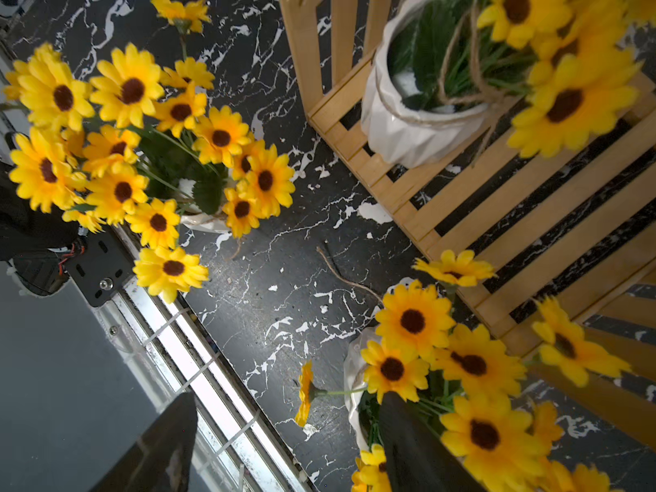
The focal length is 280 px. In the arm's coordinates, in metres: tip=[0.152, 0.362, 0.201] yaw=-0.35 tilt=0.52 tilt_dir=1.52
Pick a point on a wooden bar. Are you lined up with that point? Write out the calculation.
Wooden bar: pixel (536, 279)
Spot straight below the gripper: (321, 308)
Gap right in the image ≈ 0.183 m
Gap up in the image ≈ 0.033 m
Image right, in the arm's axes = (cos(yaw), sin(yaw)) = (cos(-0.35), sin(-0.35)) = (0.939, -0.343)
Image up, in the arm's axes = (-sin(yaw), cos(yaw)) = (0.343, 0.939)
Move = gap right * image right + gap up * image up = 0.183 * (0.939, -0.343) + 0.033 * (0.343, 0.939) = (0.183, -0.032) m
Target = tip + move = (0.152, 0.362) + (0.183, -0.032) = (0.335, 0.330) m
Distance to move = sqrt(0.183^2 + (-0.032)^2) = 0.186 m
Lined up (within 0.02 m)? 0.186 >= 0.02, so no
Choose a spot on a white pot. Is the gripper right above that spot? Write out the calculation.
White pot: pixel (413, 139)
Spot straight below the gripper: (321, 308)
Gap right in the image ≈ 0.068 m
Gap up in the image ≈ 0.126 m
Image right, in the arm's axes = (cos(yaw), sin(yaw)) = (cos(-0.35), sin(-0.35)) = (0.939, -0.343)
Image up, in the arm's axes = (-sin(yaw), cos(yaw)) = (0.343, 0.939)
Move = gap right * image right + gap up * image up = 0.068 * (0.939, -0.343) + 0.126 * (0.343, 0.939) = (0.107, 0.095) m
Target = tip + move = (0.152, 0.362) + (0.107, 0.095) = (0.259, 0.457) m
Distance to move = sqrt(0.107^2 + 0.095^2) = 0.143 m
Lined up (within 0.02 m)? 0.143 >= 0.02, so no
